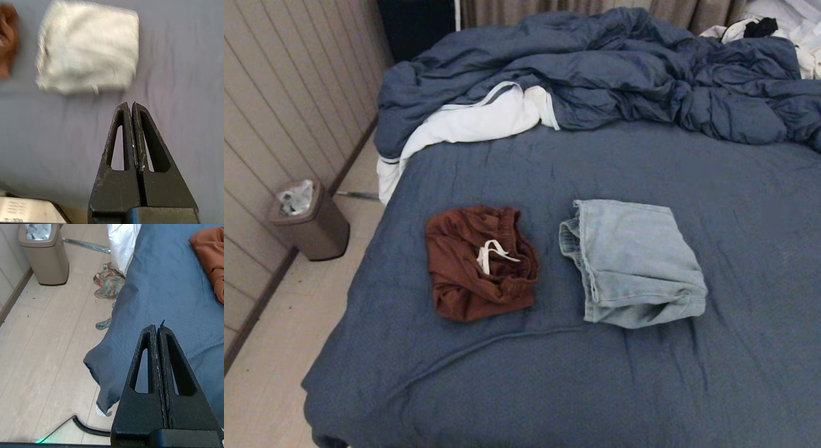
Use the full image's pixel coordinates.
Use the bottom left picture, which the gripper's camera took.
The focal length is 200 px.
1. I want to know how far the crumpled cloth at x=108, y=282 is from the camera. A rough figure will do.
114 cm
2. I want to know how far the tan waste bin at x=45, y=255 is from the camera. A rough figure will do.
97 cm
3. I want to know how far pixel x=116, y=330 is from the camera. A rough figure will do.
41 cm
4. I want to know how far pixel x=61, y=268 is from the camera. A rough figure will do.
104 cm
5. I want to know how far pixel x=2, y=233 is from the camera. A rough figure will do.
78 cm
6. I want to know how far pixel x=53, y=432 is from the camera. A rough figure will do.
84 cm
